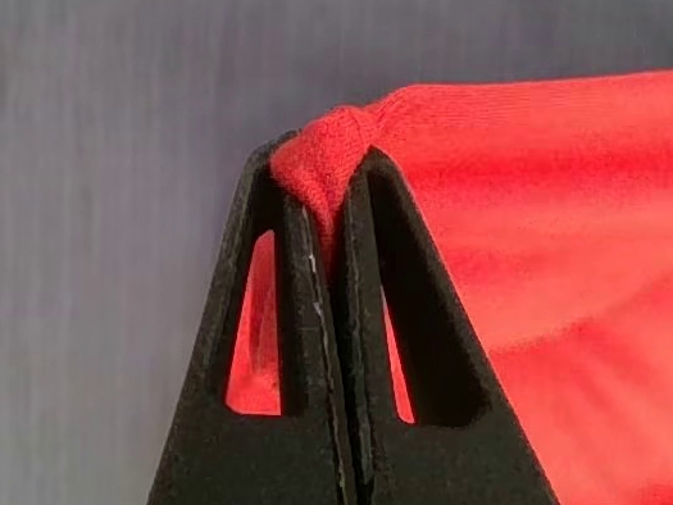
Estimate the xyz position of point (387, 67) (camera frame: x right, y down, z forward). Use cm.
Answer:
(1.2, -4.5, 20.3)

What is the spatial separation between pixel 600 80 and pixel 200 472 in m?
0.17

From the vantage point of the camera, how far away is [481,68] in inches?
8.44

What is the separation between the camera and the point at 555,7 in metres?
0.22

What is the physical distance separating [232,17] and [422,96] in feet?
0.17

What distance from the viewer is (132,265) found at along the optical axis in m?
0.18

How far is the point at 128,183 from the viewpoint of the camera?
18.1 centimetres

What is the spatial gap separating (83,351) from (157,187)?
40 millimetres

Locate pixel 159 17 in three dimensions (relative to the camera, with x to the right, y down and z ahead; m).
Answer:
(-0.039, -0.052, 0.178)

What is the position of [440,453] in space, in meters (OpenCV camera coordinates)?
(0.009, 0.019, 0.082)

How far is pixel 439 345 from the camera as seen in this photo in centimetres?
9.7

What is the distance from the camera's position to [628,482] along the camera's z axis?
0.777 feet

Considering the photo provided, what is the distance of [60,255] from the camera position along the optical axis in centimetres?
17.9

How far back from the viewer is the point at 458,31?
0.687 ft

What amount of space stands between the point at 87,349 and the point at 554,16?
0.474 feet

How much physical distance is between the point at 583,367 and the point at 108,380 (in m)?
0.12

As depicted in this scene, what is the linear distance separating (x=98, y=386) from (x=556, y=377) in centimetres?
11.7

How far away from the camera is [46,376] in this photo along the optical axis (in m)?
0.18
